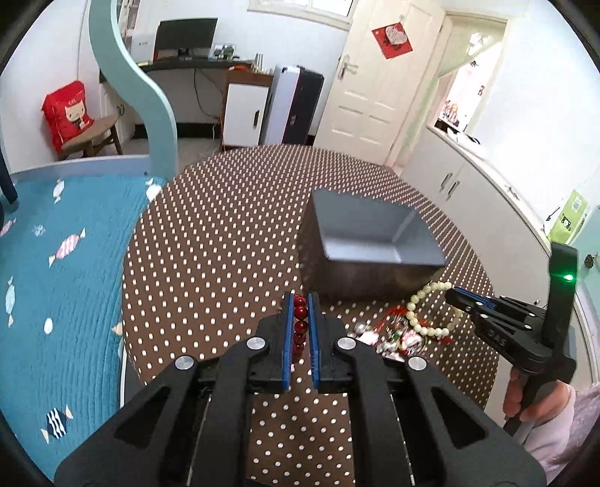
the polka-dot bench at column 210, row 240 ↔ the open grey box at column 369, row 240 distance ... 8.1 inches
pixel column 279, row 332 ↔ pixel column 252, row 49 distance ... 85.3 inches
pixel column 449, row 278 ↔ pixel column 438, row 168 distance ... 40.9 inches
